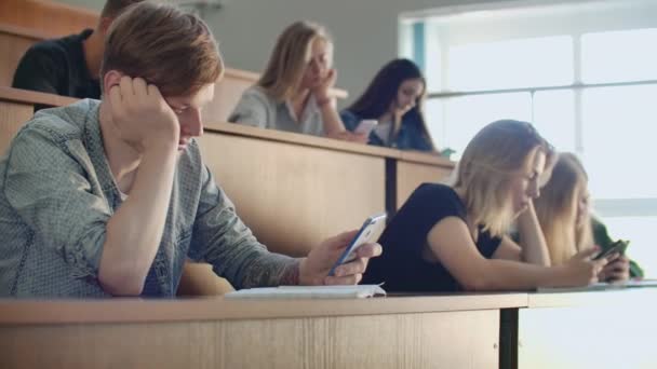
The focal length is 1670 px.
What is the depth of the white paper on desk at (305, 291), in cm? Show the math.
Edge pixels: (231, 292), (385, 292)
Real span parallel to the image plane ~ 20.9 cm
Span in the image = 385 - 231 = 154 px
Depth = focal length * real span / span in the image = 1670 * 20.9 / 154 = 226.6 cm
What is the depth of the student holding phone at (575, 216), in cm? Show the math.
Edge pixels: (567, 152), (601, 249)
Real span parallel to the image plane ~ 26.4 cm
Span in the image = sqrt((601 - 567)**2 + (249 - 152)**2) = 103 px
Depth = focal length * real span / span in the image = 1670 * 26.4 / 103 = 428.0 cm
